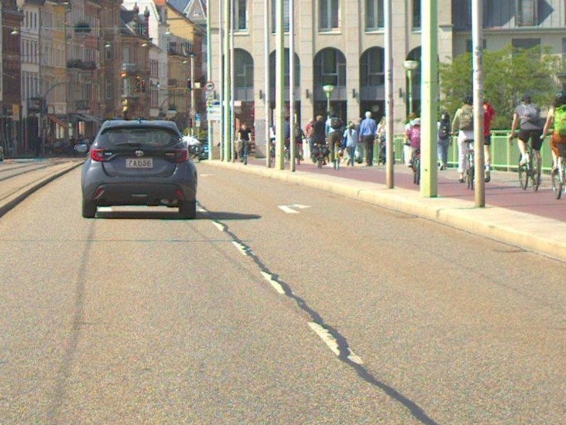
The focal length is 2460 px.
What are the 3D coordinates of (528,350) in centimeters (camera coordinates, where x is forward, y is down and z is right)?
(1592, 87, 157)

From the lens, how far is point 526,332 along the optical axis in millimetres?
17235

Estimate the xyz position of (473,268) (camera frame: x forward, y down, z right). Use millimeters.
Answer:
(24556, 546, 1886)

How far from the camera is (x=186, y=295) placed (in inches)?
797

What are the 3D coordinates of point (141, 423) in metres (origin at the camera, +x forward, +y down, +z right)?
(11.87, 1.01, -0.68)

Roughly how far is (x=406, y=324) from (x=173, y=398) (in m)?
5.26

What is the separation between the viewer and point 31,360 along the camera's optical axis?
48.6 ft

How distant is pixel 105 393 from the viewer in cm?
1321

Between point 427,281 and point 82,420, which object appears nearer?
point 82,420

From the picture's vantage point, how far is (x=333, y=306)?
19376 mm

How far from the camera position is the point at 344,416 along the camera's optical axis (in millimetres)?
12421

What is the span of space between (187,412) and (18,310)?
6229 mm

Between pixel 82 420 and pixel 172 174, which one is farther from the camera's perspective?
pixel 172 174

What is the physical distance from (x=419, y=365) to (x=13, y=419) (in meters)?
3.61

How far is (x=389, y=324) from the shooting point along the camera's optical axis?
17.9 metres

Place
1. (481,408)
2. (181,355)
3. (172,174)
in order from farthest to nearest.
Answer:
(172,174), (181,355), (481,408)

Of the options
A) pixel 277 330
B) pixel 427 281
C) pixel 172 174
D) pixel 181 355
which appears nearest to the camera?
pixel 181 355

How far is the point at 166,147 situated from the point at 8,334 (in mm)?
19503

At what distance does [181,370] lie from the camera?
14366mm

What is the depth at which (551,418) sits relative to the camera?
12553 millimetres

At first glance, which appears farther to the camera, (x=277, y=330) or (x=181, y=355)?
(x=277, y=330)

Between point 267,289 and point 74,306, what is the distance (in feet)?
8.49

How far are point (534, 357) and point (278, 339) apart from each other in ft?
6.08
